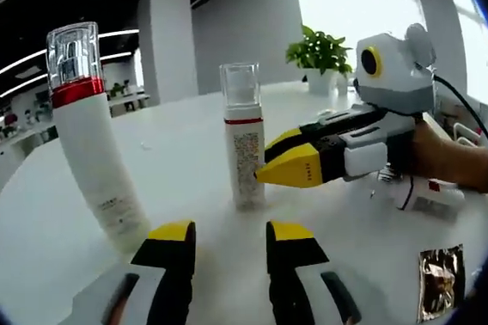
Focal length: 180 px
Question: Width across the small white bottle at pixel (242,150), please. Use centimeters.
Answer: around 2.8 centimeters

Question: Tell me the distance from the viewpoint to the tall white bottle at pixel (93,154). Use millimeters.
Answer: around 86 millimeters

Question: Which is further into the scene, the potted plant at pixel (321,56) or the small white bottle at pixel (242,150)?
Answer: the potted plant

